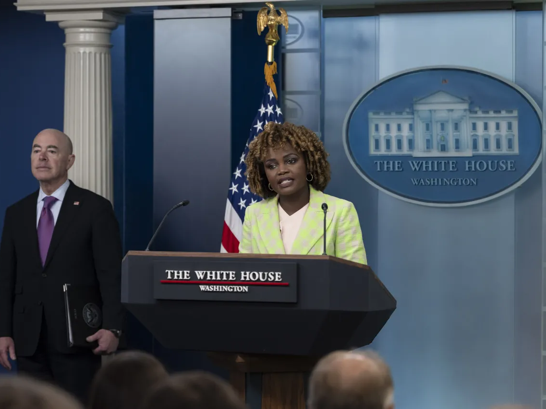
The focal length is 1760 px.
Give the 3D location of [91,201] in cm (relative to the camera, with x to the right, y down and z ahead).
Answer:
(-84, -1, 811)

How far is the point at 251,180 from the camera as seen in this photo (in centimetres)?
673

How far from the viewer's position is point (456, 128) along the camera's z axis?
9.96m

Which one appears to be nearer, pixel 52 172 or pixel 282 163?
pixel 282 163

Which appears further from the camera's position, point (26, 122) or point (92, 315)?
point (26, 122)

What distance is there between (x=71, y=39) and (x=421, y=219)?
7.38 feet

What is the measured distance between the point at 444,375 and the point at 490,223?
0.92 meters

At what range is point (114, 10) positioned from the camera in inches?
383

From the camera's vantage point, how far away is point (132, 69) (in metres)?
10.5

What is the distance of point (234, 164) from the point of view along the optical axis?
956cm

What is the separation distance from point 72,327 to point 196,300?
2516 mm

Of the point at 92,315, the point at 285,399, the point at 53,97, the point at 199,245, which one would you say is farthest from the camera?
the point at 53,97

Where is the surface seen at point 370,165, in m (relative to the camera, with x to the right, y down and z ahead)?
(0.56, -0.23, 10.07)

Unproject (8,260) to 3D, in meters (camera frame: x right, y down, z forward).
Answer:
(-1.21, 0.26, 8.06)

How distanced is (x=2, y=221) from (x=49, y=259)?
3696 mm

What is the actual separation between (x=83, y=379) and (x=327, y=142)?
2975 millimetres

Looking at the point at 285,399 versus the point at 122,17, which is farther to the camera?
the point at 122,17

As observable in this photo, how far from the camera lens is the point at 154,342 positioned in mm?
10191

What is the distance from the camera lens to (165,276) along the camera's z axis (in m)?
5.29

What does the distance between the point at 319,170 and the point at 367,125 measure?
346cm

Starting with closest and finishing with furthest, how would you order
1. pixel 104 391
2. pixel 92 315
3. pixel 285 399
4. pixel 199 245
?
pixel 104 391 → pixel 285 399 → pixel 92 315 → pixel 199 245

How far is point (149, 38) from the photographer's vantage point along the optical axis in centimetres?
1040

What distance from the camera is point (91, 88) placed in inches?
383
